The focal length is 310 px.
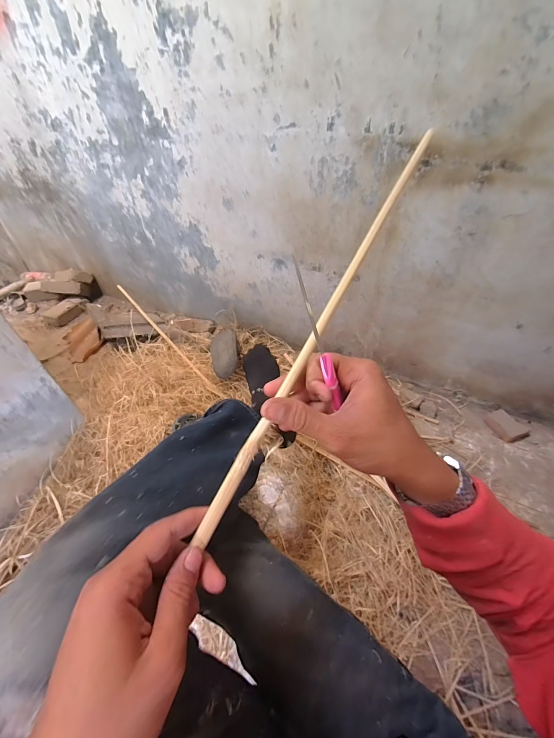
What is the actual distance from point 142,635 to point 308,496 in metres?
0.770

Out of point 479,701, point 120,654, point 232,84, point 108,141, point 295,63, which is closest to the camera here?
point 120,654

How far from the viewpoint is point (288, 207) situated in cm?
97.2

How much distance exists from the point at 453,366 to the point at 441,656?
80.5cm

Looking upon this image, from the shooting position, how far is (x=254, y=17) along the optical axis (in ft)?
2.393

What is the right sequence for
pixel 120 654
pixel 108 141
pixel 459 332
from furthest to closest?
pixel 108 141 → pixel 459 332 → pixel 120 654

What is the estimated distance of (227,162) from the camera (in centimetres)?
97.3

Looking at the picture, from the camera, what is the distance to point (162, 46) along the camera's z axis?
84.8 centimetres

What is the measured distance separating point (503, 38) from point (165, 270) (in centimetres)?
126.3

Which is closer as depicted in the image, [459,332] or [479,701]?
[479,701]

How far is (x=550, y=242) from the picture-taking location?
2.453ft

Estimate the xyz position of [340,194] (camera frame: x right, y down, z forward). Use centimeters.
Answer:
(18.3, -49.9, 88.3)

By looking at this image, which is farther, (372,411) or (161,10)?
(161,10)

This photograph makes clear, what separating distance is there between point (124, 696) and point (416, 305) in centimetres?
106.8

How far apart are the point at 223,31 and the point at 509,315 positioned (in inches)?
41.79

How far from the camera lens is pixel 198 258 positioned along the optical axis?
127.2 centimetres

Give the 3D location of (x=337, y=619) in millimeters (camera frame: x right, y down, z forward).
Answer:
(80, 332, 407)

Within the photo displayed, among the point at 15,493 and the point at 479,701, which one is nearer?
the point at 479,701

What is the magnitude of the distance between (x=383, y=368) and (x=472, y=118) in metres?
0.778

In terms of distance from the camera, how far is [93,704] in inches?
6.03

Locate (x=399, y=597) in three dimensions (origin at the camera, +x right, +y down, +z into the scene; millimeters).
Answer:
(287, 537, 722)

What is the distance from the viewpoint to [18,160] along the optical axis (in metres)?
1.365

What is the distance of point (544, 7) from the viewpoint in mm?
555
